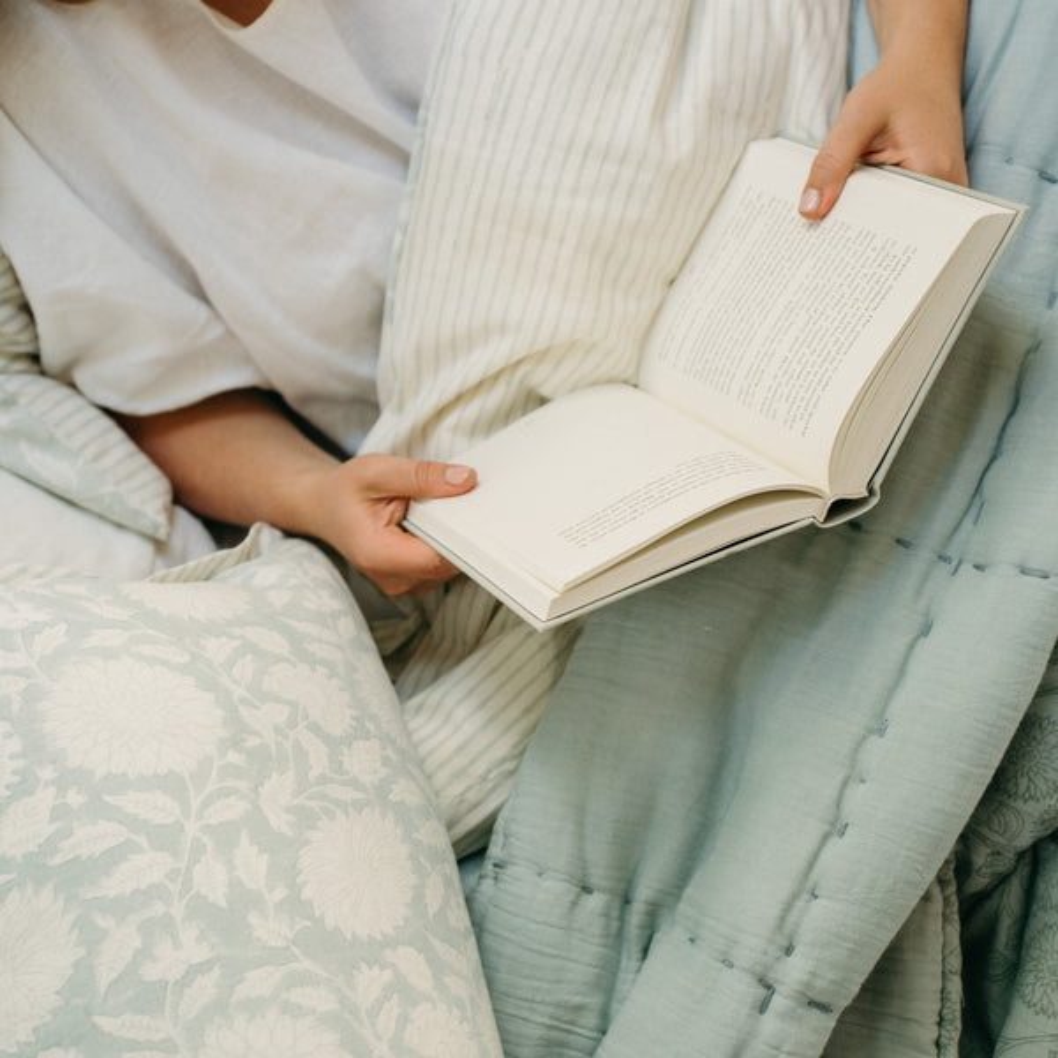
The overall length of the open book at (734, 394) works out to 10.6 inches.
